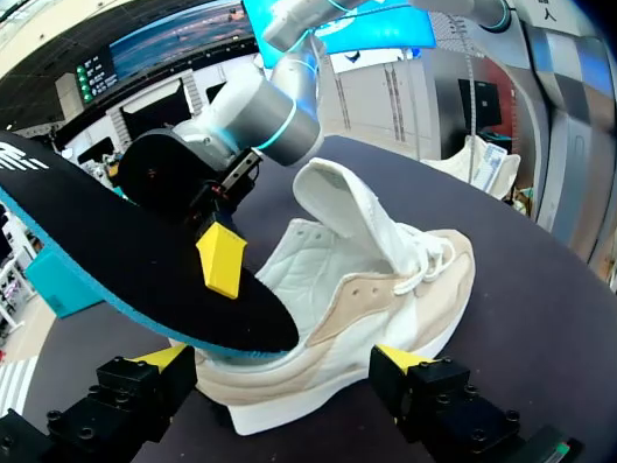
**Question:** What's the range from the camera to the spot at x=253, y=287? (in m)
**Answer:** About 0.157 meters

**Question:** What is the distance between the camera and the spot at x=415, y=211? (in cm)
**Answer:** About 38.6 centimeters

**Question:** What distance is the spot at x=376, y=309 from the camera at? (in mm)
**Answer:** About 138 millimeters

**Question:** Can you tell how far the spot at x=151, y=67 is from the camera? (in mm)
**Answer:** About 4914 millimeters

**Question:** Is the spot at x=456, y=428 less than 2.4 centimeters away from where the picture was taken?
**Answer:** No

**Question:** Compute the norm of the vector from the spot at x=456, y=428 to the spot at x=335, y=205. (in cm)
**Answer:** About 14.1 centimeters

